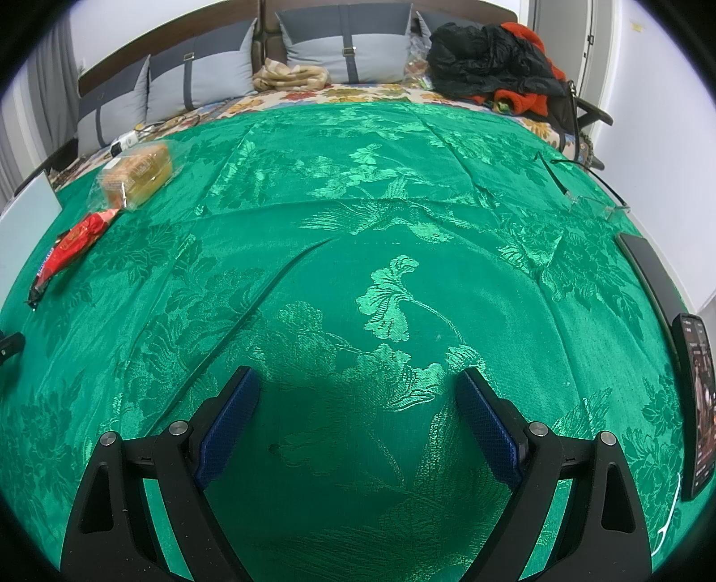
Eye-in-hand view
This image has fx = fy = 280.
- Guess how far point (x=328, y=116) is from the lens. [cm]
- Around 34.0 centimetres.
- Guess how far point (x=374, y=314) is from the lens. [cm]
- Around 13.6 centimetres.
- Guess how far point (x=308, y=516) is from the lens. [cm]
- Around 8.1 centimetres.
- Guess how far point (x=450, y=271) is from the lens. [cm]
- Around 15.2 centimetres.
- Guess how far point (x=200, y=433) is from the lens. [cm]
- Around 6.7 centimetres.
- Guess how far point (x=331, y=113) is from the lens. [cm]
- Around 35.1 centimetres.
